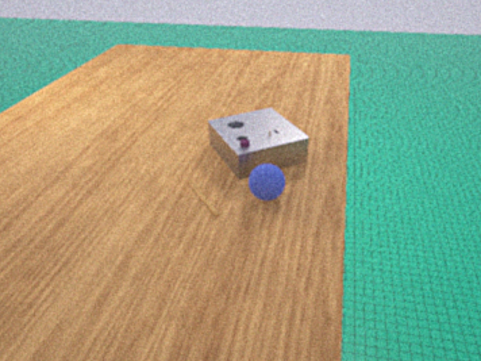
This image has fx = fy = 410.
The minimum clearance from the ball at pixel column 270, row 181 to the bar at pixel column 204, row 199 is 5.9 centimetres.
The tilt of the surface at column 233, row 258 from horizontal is 0 deg.
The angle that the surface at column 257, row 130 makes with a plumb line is 90 deg.
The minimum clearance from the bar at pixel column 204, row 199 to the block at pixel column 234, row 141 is 6.9 centimetres.
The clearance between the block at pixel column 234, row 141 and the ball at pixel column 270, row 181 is 3.8 centimetres.
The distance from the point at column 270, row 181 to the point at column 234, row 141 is 13.4 centimetres.
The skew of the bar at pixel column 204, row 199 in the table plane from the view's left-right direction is 62 deg.
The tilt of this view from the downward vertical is 57 deg.
